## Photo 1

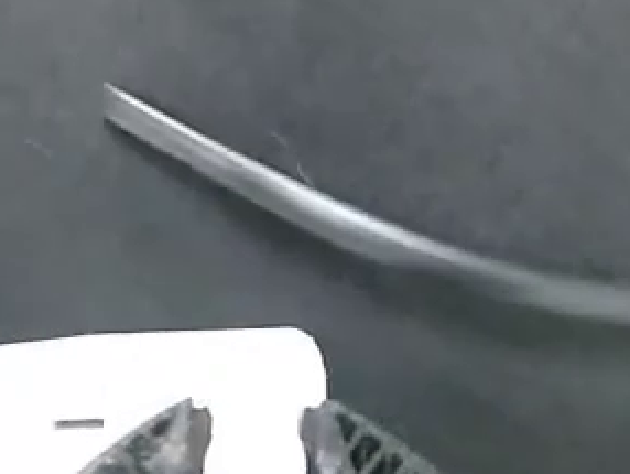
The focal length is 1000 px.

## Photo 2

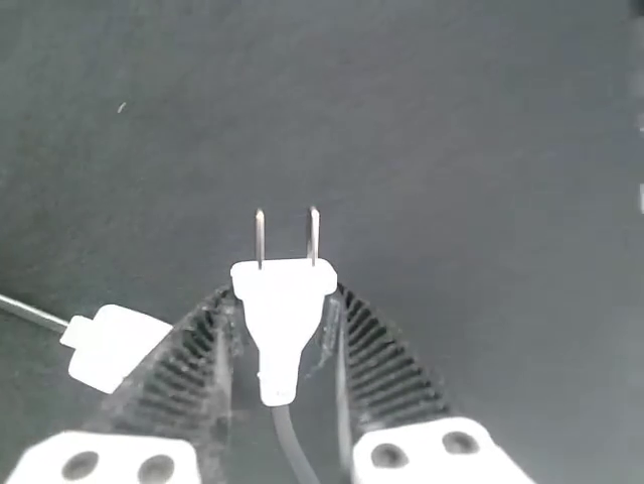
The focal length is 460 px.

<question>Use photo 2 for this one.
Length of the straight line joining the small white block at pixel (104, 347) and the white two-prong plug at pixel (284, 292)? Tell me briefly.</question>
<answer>118 millimeters</answer>
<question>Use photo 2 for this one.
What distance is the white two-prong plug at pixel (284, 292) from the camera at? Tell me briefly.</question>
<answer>About 119 millimeters from the camera.</answer>
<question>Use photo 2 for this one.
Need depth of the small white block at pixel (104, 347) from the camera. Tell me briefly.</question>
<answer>About 197 millimeters.</answer>
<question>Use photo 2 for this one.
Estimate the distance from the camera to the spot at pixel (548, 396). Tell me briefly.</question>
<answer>Estimated at 298 millimeters.</answer>
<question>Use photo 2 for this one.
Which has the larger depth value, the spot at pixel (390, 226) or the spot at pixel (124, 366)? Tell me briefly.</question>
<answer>The spot at pixel (390, 226) is the farther one.</answer>
